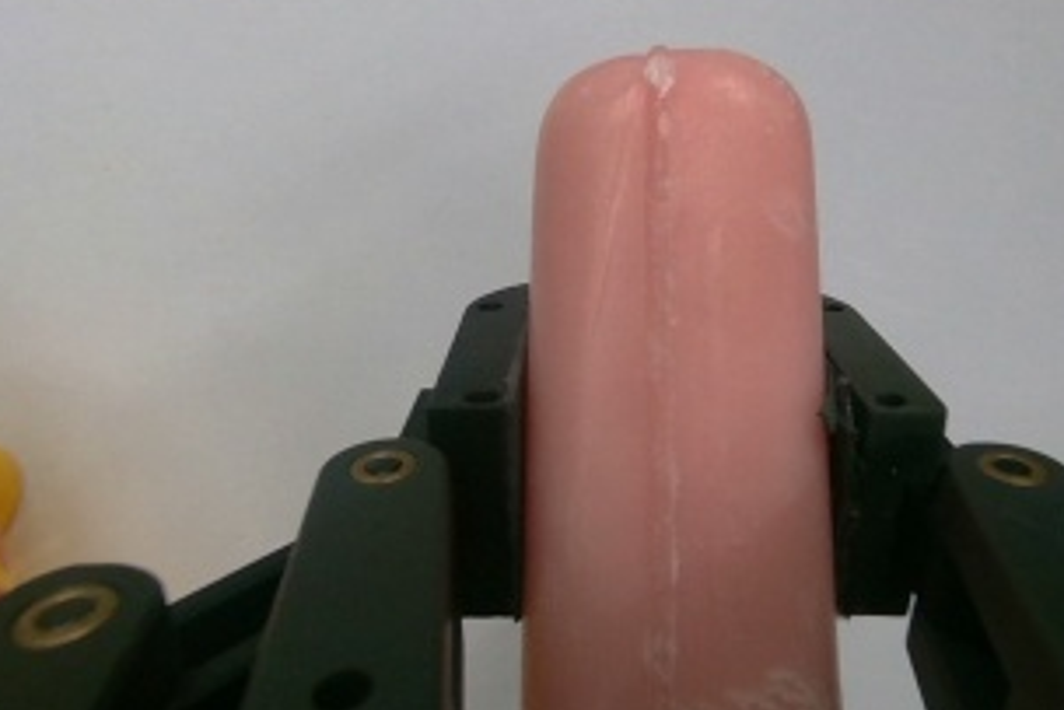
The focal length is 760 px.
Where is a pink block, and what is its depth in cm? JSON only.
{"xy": [680, 634], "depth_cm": 7.4}
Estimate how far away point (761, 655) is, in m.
0.074
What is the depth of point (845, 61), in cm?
25.5
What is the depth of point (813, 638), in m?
0.076
